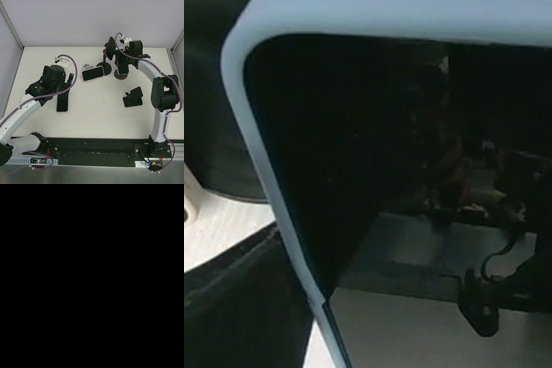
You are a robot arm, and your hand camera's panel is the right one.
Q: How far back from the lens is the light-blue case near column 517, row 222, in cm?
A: 11 centimetres, roughly.
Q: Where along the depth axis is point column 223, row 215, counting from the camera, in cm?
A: It's 27 centimetres away.
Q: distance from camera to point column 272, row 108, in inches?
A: Around 4 inches.
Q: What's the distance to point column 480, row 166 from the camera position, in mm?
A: Approximately 99 millimetres.
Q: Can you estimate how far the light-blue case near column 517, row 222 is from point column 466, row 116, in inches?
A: 1 inch or so.
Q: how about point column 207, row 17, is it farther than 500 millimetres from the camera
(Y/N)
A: N
